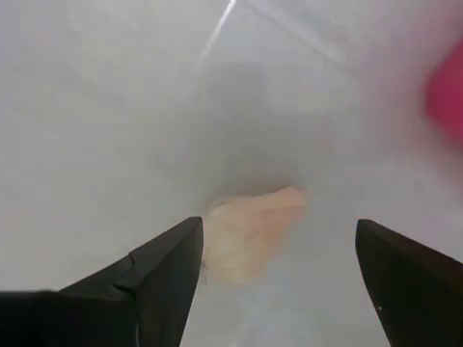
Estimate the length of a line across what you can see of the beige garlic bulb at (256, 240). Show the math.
Real size ≈ 3.8 cm
Edge pixels: (249, 197), (262, 270)
Size in the image = √((262 - 249)² + (270 - 197)²) = 74 px
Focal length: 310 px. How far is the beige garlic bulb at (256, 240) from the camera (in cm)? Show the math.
Depth = focal length × real size / size in the image = 310 × 3.8 / 74 = 15.9 cm
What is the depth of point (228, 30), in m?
0.16
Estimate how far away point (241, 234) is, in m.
0.15
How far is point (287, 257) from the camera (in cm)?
19.3
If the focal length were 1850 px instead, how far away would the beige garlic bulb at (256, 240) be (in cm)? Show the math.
Depth = focal length × real size / size in the image = 1850 × 3.8 / 74 = 95.0 cm
